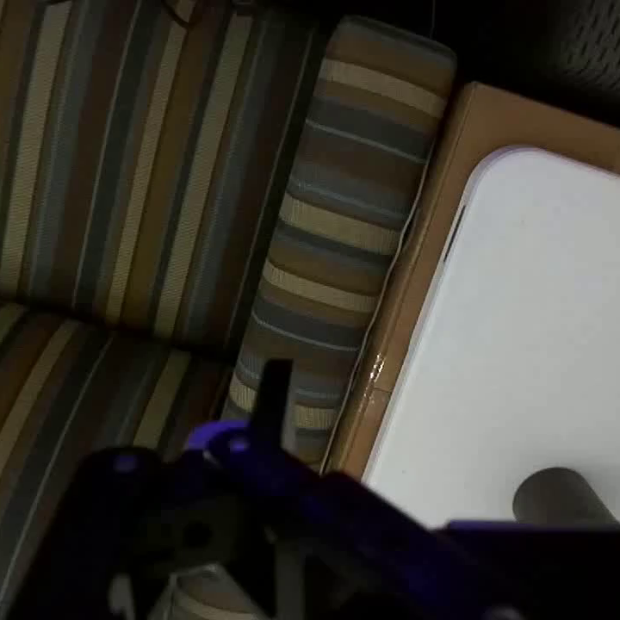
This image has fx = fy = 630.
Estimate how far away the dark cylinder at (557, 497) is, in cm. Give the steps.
True size ≈ 8.2 cm
Edge pixels: (514, 497), (598, 497)
Size in the image = 598 − 514 = 84 px
Distance from the camera = focal length × true size ÷ size in the image = 630 × 8.2 ÷ 84 = 61.5 cm
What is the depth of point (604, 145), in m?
0.594
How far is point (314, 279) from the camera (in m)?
0.633
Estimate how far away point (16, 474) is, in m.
0.683
